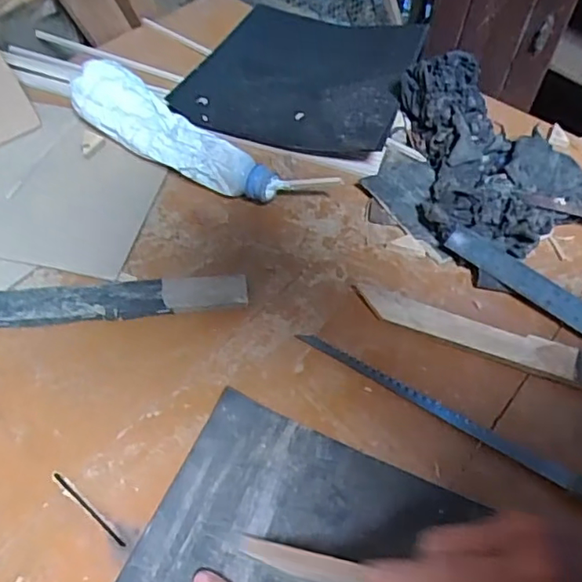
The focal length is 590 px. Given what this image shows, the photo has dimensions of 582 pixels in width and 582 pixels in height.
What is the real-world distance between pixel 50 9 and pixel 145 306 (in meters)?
0.43

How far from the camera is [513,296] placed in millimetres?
506

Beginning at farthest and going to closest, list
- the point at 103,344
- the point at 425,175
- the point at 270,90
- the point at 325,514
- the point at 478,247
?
the point at 270,90 > the point at 425,175 > the point at 478,247 > the point at 103,344 > the point at 325,514

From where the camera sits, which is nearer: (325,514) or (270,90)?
(325,514)

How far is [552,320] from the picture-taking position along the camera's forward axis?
496 mm

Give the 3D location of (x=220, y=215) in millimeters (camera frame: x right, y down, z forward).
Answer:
(-65, -70, 544)

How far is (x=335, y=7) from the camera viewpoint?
4.945ft

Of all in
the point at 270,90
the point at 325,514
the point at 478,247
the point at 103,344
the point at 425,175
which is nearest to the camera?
the point at 325,514

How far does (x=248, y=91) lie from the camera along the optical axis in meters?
0.65

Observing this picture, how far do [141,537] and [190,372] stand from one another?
12.1 centimetres

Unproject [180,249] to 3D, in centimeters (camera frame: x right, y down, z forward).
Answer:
(-9.7, -3.7, 51.8)

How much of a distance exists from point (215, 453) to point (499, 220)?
31.7 centimetres

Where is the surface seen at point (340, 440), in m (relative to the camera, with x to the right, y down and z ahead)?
(0.035, 0.108, 0.424)

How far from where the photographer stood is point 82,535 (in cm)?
37.4

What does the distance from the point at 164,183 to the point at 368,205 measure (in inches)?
7.68

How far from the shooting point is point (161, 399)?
43.3cm

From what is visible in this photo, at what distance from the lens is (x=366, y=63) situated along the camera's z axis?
0.67 m

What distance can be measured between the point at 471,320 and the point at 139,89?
38.0 centimetres

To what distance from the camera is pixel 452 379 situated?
0.46 metres

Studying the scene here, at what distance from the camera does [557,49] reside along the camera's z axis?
4.222 feet

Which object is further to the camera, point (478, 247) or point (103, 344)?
point (478, 247)

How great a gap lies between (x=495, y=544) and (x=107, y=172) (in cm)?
45.2

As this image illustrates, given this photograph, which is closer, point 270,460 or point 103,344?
point 270,460
